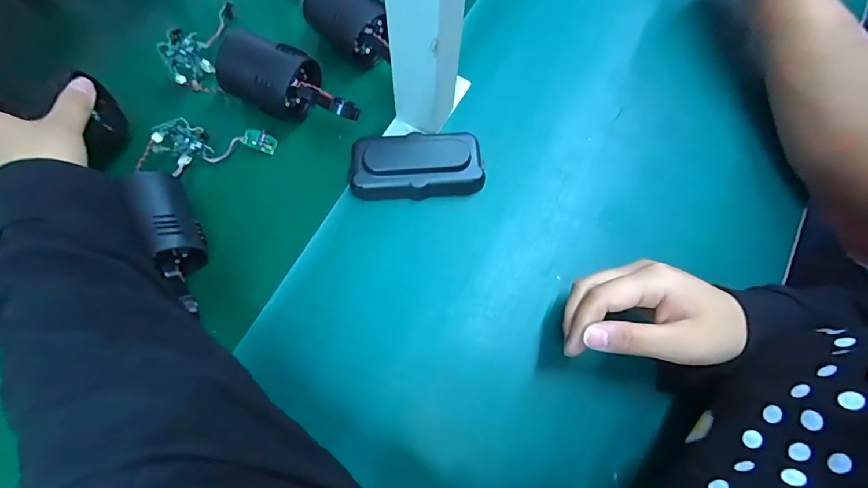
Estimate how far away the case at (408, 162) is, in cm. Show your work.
Edge pixels: (349, 170), (484, 167)
Real size: about 11.0 cm
Apparent size = sqrt((484 - 349)^2 + (170 - 167)^2) = 135 px
Focal length: about 430 px
Depth = focal length * real size / apparent size = 430 * 11.0 / 135 = 35.0 cm
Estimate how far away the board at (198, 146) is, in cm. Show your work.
Edge pixels: (150, 134), (274, 153)
Real size: about 10.4 cm
Apparent size = sqrt((274 - 150)^2 + (153 - 134)^2) = 125 px
Depth = focal length * real size / apparent size = 430 * 10.4 / 125 = 35.8 cm
